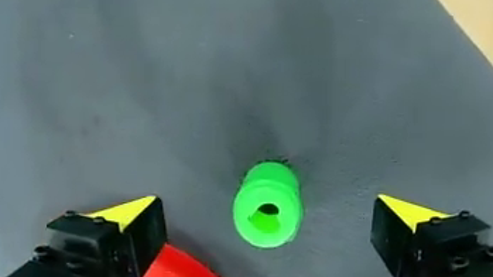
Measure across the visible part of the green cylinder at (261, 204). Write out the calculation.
Actual size ≈ 2.4 cm
Edges: (233, 204), (301, 204)
Size in the image = 301 - 233 = 68 px
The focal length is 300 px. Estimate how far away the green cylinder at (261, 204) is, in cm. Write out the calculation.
Depth = focal length * actual size / size in the image = 300 * 2.4 / 68 = 10.6 cm
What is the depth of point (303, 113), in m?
0.148
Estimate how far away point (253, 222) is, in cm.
9.8
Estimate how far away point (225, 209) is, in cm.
14.4
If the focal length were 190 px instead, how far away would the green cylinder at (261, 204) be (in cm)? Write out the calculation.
Depth = focal length * actual size / size in the image = 190 * 2.4 / 68 = 6.7 cm
